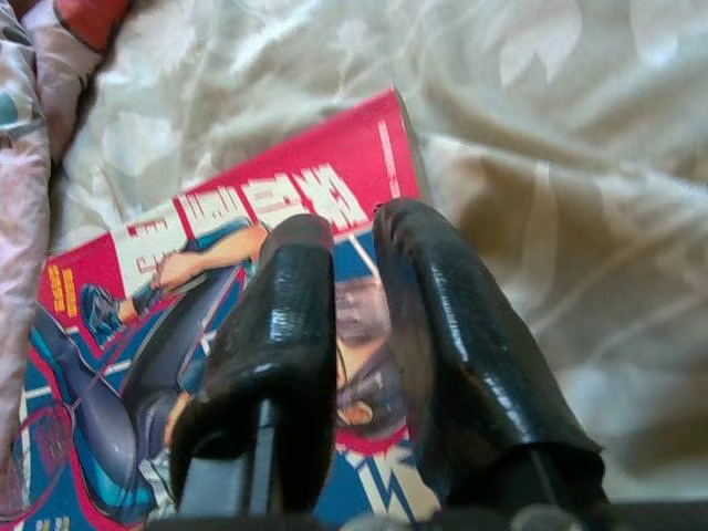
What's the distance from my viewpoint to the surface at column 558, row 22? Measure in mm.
I'd estimate 144 millimetres.
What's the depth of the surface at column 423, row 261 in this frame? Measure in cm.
Its depth is about 7.2 centimetres.
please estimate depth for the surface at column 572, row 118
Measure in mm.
130 millimetres, roughly.
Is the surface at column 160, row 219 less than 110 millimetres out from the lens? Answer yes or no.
No
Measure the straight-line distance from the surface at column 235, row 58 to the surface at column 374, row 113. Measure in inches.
Just about 4.5 inches.
